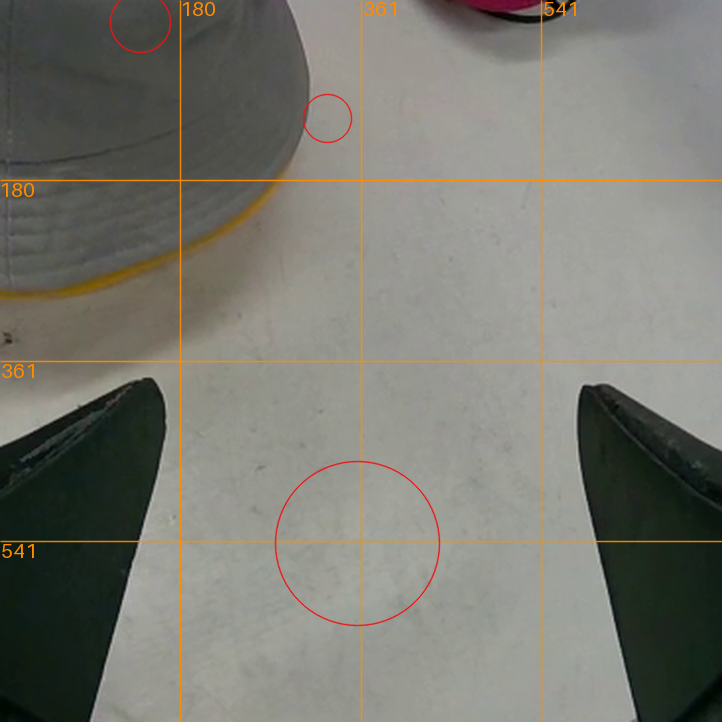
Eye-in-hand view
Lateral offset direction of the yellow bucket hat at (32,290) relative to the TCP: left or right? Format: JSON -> {"answer": "left"}
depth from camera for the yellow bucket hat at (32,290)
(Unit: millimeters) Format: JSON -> {"answer_mm": 272}
